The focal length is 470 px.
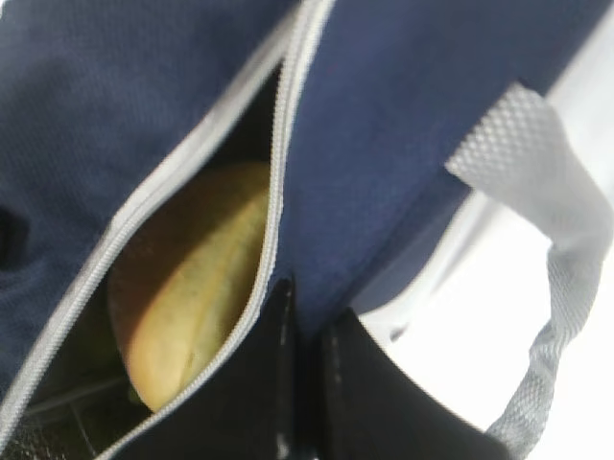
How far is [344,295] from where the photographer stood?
107 millimetres

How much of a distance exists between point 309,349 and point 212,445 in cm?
3.6

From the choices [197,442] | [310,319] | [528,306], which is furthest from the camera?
[528,306]

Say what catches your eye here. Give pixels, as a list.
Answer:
- bread (193, 298)

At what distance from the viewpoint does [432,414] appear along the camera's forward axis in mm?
66

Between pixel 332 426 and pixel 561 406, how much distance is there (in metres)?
0.28

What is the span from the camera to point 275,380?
0.245 ft

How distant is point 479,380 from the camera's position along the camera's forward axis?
0.943ft

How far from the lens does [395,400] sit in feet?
0.23

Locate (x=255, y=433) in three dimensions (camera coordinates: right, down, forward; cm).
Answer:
(-0.7, 2.8, 6.0)

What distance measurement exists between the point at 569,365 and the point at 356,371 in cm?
26.0

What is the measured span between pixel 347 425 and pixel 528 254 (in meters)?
0.24

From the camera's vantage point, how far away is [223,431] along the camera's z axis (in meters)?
0.06

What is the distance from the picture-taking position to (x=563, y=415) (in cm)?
28.0

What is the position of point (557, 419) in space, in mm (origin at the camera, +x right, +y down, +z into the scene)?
(147, 123, 281)

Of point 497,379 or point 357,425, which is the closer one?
point 357,425

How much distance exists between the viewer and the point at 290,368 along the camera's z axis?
0.08 meters
